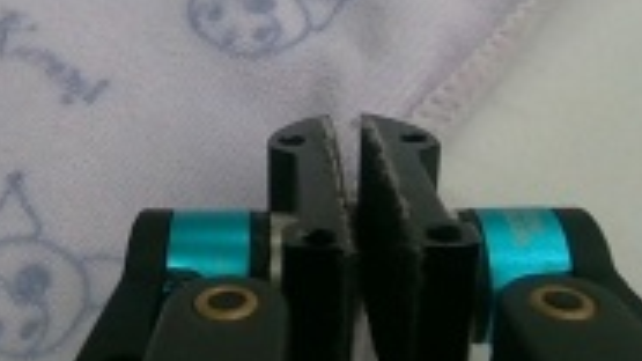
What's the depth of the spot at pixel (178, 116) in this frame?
10.9 cm
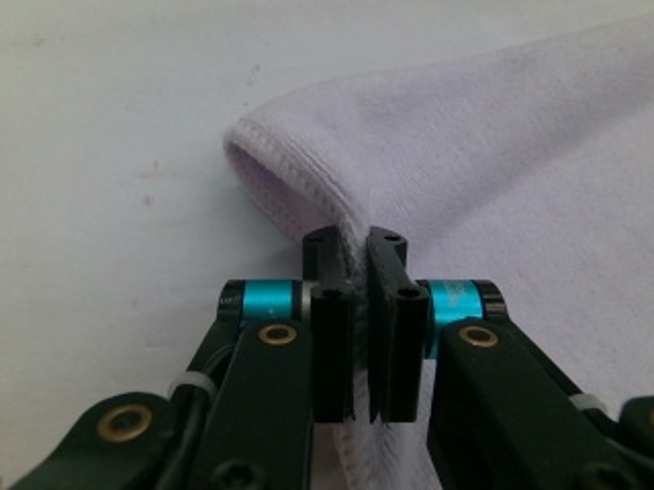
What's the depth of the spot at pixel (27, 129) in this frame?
12.0 cm
